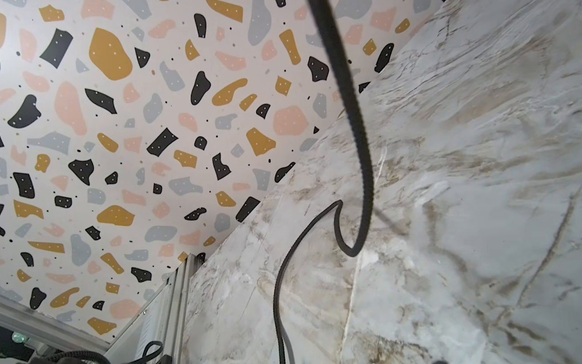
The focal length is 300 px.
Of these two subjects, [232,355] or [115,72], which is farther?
[115,72]

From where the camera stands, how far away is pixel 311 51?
0.52 metres

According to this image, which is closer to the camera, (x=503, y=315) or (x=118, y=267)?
(x=503, y=315)

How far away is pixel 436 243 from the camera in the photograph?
226 millimetres

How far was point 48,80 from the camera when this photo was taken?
1.499 ft

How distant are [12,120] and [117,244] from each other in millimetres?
246

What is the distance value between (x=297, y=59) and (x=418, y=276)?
0.40 metres

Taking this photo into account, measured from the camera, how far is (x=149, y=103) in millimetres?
494

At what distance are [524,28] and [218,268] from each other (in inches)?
17.90

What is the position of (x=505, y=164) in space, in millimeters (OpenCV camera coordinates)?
(157, -11, 227)

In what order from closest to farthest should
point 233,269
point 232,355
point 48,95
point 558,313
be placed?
point 558,313
point 232,355
point 233,269
point 48,95

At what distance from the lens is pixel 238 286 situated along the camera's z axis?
39.0 cm

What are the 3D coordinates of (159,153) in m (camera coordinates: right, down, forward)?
(-0.229, -0.045, 0.523)

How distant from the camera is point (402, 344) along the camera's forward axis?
0.20 metres

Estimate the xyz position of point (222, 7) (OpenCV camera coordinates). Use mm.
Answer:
(-104, -244, 472)

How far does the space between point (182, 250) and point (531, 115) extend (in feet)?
1.84

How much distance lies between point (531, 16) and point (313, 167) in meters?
0.27

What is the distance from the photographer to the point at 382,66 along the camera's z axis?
548 mm

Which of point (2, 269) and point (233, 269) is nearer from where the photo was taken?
point (233, 269)

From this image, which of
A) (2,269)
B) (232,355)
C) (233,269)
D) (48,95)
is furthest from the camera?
(2,269)

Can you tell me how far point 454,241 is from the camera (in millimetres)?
216

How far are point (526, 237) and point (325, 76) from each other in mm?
411

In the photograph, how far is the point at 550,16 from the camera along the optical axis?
290mm
